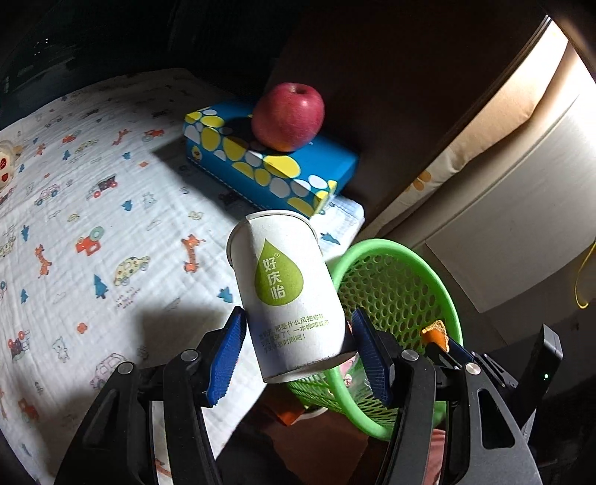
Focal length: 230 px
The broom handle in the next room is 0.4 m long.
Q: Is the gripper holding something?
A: Yes, the gripper is holding something between its fingers.
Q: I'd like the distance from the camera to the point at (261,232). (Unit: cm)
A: Somewhere near 11.9 cm.
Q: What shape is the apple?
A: The apple is roughly round.
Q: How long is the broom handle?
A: The broom handle is 0.4 m long.
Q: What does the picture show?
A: A gripper with blue fingertips holds a white paper cup with a green leaf-like logo, near a green basket, a patterned cloth, and a red apple on a blue tissue box.
